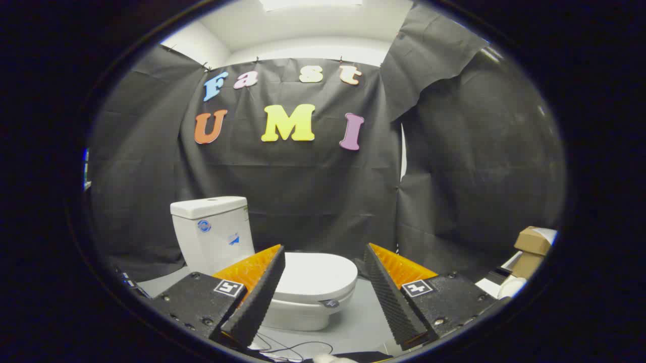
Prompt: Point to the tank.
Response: column 212, row 232

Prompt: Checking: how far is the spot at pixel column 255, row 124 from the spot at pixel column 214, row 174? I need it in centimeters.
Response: Approx. 55.9 cm

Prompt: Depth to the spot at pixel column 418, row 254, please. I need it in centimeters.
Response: Approx. 71.8 cm

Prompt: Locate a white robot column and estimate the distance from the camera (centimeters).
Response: Not in view

